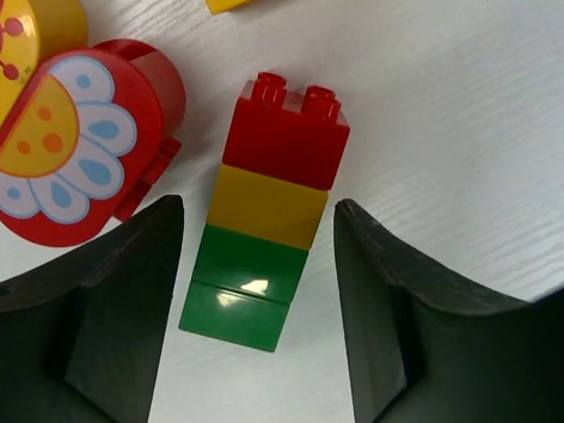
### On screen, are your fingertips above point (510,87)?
no

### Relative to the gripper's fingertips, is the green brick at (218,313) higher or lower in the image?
lower

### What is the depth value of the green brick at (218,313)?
14.9 cm

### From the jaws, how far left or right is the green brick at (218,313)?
1.2 cm to the left

